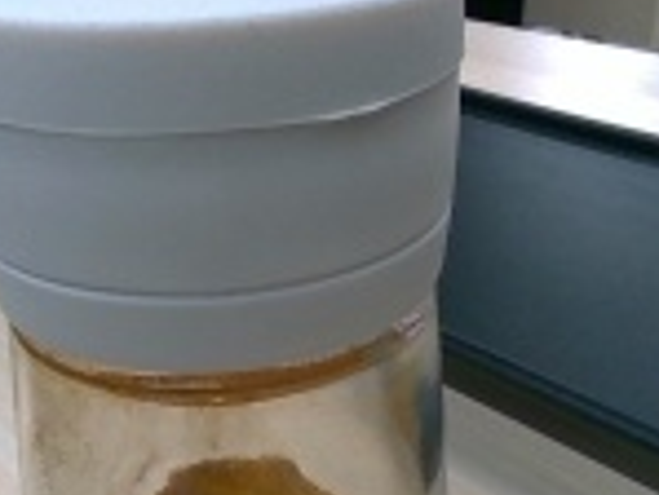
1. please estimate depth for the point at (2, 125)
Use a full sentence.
The camera sees the point at (2, 125) at a depth of 91mm.
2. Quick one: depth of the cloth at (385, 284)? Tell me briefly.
I don't see any cloth in this image.
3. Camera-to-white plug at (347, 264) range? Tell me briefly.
The camera can't see the white plug from here.
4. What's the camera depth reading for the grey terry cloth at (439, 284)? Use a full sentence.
I can't answer that: there isn't a grey terry cloth in the photo.
